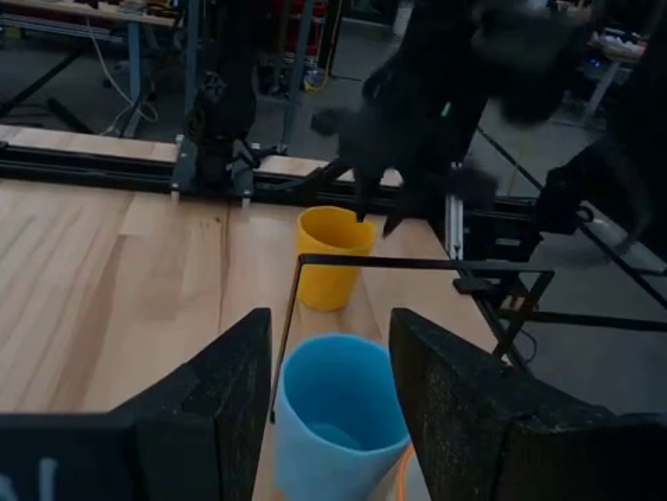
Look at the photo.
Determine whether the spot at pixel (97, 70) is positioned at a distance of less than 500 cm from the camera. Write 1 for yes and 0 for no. 1
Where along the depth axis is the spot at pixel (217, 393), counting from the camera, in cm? 6.4
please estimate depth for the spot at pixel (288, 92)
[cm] 348.5
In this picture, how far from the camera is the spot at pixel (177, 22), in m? 2.754
